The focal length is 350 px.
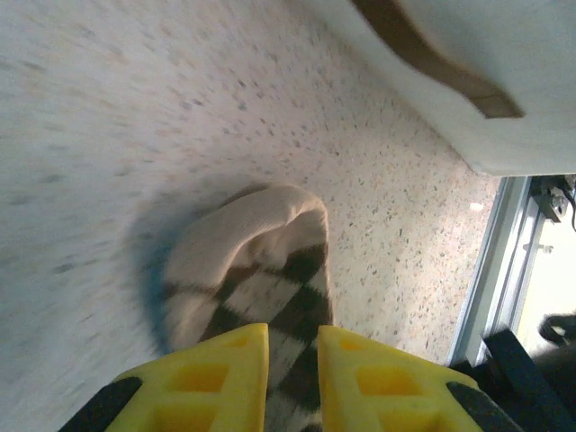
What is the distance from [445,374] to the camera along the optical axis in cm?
6.4

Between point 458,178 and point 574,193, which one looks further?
point 574,193

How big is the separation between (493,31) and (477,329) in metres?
0.24

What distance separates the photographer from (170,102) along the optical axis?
0.14m

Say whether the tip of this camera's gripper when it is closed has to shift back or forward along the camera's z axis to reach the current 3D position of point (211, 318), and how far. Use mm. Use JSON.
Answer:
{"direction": "forward", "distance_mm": 50}

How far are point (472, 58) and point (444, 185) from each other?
0.360 ft

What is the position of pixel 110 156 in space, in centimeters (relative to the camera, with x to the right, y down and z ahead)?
(-6.6, -2.2, 13.0)

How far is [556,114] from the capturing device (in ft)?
0.57

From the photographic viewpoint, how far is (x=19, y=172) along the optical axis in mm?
115

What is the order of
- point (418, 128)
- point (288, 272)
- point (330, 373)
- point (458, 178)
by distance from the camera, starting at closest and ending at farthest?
point (330, 373) < point (288, 272) < point (418, 128) < point (458, 178)

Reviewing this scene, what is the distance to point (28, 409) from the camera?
117mm

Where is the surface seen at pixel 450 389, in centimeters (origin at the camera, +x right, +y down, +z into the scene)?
(2.8, 3.0, 6.0)

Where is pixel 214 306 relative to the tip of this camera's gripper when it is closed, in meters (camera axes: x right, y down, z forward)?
(-0.031, 0.003, 0.050)

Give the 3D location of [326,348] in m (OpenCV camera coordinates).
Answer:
(0.008, 0.029, 0.075)

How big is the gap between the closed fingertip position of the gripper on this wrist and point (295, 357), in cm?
7.9

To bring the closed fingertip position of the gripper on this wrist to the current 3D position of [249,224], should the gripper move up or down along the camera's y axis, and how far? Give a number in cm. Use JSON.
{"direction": "up", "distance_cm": 3.1}

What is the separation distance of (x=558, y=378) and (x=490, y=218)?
0.623ft

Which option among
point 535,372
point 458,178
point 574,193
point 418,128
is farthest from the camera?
point 574,193

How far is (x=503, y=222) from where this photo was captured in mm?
313

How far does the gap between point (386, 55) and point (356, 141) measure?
5.0 centimetres

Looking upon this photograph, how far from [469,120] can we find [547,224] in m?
0.23

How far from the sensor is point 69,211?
12.3 cm

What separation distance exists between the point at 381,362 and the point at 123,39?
14.0 cm

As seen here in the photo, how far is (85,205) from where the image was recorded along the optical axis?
0.413ft

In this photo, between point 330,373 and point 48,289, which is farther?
point 48,289

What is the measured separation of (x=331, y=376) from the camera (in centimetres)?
6.5

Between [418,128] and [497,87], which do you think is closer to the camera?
[497,87]
